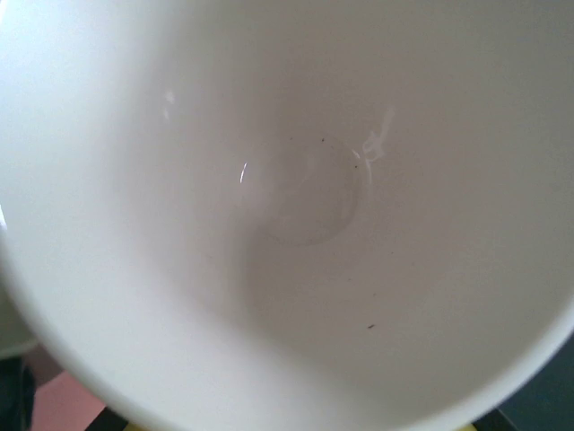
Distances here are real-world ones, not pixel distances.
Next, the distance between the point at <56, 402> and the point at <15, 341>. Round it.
10cm.
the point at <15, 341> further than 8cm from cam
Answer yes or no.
Yes.
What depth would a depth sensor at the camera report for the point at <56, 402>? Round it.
26cm.
